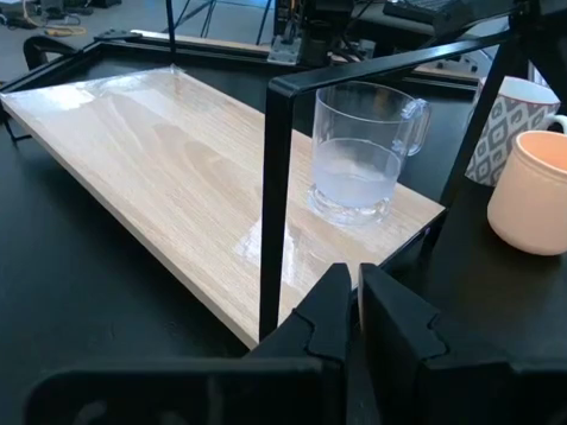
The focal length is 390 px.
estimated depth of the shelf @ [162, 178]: 32.0 cm.
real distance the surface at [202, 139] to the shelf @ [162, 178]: 7.1 cm.
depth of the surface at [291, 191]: 31.9 cm.
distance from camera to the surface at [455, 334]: 6.3 cm.
